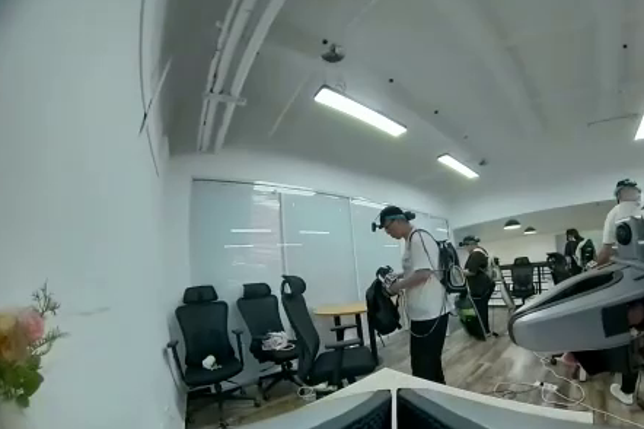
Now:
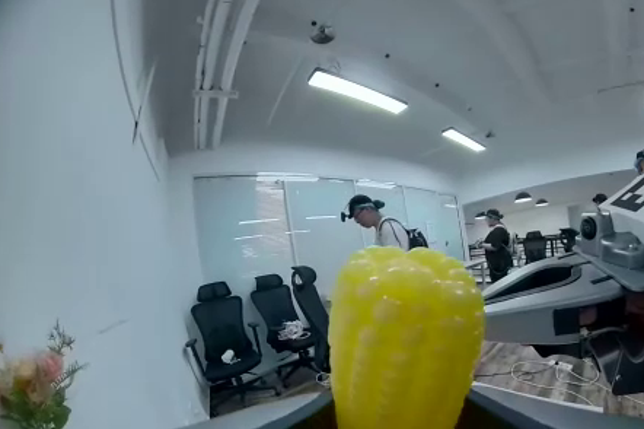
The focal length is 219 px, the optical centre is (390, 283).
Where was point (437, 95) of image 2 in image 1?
[436, 122]
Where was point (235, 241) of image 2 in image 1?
[225, 248]
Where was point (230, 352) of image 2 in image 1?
[212, 358]
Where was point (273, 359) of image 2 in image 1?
[254, 369]
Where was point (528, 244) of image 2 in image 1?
[515, 270]
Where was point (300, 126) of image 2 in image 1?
[302, 140]
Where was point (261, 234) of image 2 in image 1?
[252, 244]
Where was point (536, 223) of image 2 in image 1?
[524, 250]
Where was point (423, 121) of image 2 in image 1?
[420, 146]
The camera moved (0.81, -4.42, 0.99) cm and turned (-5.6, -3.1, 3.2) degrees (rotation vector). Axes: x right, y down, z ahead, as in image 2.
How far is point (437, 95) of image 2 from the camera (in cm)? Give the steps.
Match in image 1: (436, 122)
Lens distortion: too large to triangulate
Depth: about 233.2 cm
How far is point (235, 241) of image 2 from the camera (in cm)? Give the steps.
Match in image 1: (225, 248)
Lens distortion: too large to triangulate
Depth: about 192.1 cm
